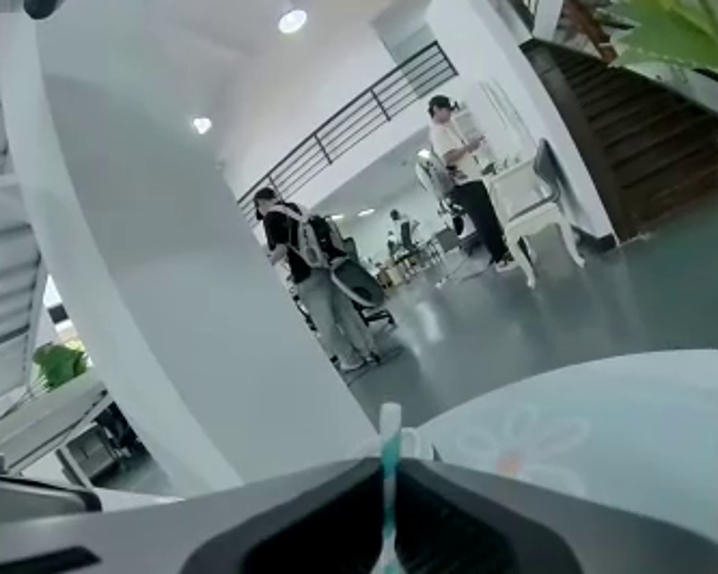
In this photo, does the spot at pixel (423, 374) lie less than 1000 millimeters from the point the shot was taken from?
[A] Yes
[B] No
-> B
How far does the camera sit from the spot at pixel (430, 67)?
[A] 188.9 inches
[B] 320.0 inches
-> A
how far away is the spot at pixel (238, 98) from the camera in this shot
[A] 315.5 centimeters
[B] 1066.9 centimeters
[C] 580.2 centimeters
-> C
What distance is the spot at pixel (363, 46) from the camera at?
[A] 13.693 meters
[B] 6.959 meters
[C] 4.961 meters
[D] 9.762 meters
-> C
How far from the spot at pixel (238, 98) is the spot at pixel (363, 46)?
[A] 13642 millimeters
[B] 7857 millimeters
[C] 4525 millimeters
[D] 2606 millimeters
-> D
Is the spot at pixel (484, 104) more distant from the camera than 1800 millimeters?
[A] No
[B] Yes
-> B
